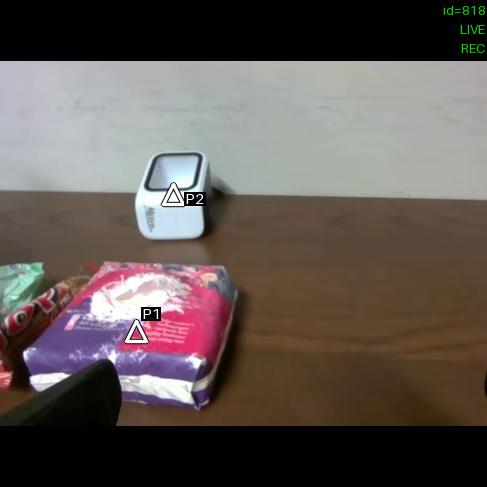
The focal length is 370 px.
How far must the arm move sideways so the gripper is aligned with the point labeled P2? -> Left 0.160 m
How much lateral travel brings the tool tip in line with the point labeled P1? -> Left 0.116 m
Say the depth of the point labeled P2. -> 0.469 m
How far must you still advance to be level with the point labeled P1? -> 0.144 m
